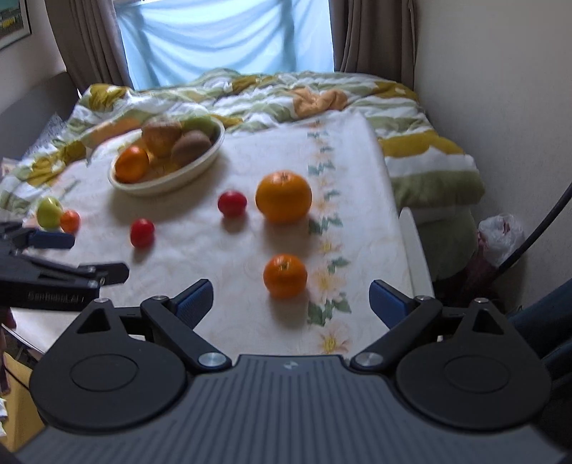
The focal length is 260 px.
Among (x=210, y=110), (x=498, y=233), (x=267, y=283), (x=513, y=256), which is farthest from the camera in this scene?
(x=210, y=110)

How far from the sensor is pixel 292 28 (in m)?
1.222

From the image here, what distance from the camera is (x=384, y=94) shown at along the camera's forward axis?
932 mm

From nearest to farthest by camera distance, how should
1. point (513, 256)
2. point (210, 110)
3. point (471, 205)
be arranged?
point (513, 256) → point (471, 205) → point (210, 110)

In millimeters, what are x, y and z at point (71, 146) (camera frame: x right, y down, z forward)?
(-933, -312, 824)

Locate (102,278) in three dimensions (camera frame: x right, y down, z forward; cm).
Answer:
(-13.1, 4.1, 15.0)

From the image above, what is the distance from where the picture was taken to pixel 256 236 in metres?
0.274

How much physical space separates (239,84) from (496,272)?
1.193 meters

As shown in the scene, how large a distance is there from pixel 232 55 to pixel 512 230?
1586 mm

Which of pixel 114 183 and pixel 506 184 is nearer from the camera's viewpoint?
pixel 114 183

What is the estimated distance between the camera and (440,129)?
955mm

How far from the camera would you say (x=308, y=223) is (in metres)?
0.280

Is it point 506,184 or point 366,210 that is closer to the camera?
point 366,210

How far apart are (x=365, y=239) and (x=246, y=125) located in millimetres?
551

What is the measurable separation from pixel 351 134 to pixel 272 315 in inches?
11.66

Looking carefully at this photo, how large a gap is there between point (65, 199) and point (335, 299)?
48.7cm

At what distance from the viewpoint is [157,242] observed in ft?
0.913

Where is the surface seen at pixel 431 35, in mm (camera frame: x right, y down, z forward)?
(615, -797, 821)

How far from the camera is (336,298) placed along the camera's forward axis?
217 mm

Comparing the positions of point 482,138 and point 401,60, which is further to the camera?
point 401,60

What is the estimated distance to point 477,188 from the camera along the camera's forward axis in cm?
45.3

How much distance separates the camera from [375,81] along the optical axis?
1028mm

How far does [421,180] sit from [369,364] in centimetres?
51.0
